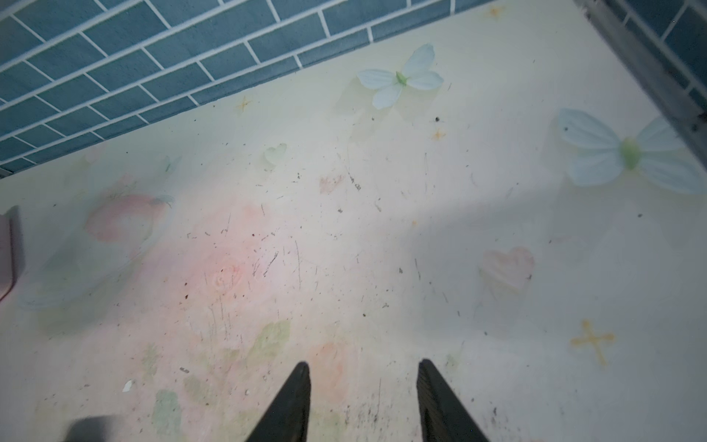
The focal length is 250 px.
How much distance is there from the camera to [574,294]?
185 millimetres

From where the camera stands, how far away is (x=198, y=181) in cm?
35.7

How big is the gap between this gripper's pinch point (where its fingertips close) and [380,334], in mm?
122

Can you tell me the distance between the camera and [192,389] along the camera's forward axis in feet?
0.781

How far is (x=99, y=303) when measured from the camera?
0.318 m

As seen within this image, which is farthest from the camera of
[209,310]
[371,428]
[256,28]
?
[256,28]

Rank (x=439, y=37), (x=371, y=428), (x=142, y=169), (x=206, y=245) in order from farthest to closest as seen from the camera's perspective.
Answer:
(x=142, y=169) → (x=439, y=37) → (x=206, y=245) → (x=371, y=428)

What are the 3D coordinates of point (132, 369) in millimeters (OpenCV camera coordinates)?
(-245, 139, 266)

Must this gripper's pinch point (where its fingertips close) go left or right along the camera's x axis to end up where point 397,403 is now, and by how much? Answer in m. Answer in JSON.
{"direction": "right", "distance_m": 0.030}

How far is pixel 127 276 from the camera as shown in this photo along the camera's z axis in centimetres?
32.2

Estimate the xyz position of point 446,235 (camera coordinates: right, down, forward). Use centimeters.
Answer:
(8.0, 0.4, 22.9)

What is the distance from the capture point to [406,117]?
0.296 m

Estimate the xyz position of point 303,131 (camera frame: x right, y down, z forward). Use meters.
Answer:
(-0.076, -0.126, 0.337)

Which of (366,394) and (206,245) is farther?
(206,245)

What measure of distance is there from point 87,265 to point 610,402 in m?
0.585

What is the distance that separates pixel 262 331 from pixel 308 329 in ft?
0.162

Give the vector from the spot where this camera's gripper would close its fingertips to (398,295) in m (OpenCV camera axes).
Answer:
(0.036, 0.002, 0.125)

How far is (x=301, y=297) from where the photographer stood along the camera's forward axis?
0.244 metres

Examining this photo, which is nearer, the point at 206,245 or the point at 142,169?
the point at 206,245

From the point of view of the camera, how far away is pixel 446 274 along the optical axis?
8.49 inches

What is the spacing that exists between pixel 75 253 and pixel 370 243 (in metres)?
0.456

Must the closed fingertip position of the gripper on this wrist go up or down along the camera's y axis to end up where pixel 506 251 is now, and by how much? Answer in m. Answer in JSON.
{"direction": "up", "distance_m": 0.035}

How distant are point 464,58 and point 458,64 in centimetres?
1.0

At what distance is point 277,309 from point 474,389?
180 mm

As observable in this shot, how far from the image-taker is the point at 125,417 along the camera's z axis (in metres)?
0.247
